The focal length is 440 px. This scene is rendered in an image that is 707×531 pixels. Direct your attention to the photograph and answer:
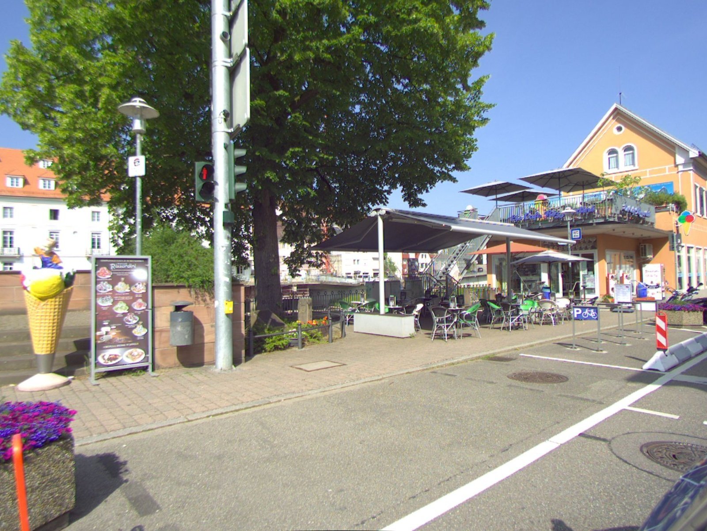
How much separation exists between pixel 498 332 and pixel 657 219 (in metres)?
17.5

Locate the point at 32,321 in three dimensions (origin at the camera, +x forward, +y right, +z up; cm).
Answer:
(564, -421, -70)

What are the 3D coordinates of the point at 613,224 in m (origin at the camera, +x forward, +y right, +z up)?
(18.96, 11.06, 1.70)

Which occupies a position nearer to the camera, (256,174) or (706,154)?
(256,174)

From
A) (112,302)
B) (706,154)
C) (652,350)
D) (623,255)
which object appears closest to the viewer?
(112,302)

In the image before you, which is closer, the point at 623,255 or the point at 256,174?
the point at 256,174

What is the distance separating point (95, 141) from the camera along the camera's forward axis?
7692 millimetres

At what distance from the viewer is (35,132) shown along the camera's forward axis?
718 centimetres

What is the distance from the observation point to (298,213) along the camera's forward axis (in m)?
14.2

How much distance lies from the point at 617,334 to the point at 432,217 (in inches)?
214

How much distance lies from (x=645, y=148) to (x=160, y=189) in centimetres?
2964

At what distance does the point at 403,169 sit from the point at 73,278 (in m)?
9.22

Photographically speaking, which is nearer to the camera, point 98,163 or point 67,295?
point 67,295

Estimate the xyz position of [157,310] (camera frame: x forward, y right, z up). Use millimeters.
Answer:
(6697, -3031, -674)

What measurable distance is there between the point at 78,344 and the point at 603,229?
20.8m

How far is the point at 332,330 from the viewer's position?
11797 millimetres

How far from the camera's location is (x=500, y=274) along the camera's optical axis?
24482mm

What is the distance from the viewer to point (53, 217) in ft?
184

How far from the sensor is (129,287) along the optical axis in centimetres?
645

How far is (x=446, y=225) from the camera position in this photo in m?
11.1

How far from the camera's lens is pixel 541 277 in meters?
22.8

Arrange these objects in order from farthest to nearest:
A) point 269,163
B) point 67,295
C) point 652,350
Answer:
point 269,163, point 652,350, point 67,295

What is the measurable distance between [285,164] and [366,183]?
457 cm
